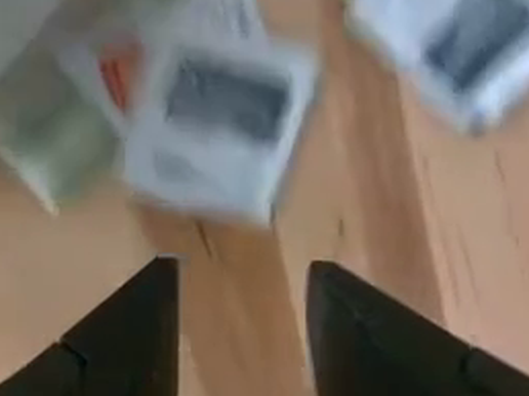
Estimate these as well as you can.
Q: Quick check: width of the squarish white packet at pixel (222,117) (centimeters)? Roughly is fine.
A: About 5 centimeters.
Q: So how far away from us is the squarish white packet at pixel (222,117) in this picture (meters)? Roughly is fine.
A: 0.20 meters, roughly.
